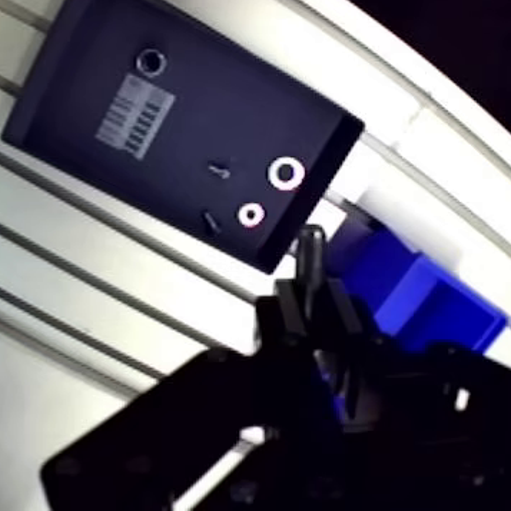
Question: Suppose the blue bin located at [428, 309] gets flicked horizontally so it leaves the picture as soon as possible. Does it go right or left?
A) left
B) right
Answer: B

Question: Compared with the washer located at [288, 185], which side edge of the frame is the white label located at [142, 102] farther from, left or right?
A) right
B) left
Answer: A

Question: Putting the white label located at [142, 102] into the spot the washer located at [288, 185] currently occupies means moving it which way in the image, left or right?
A) left
B) right
Answer: B

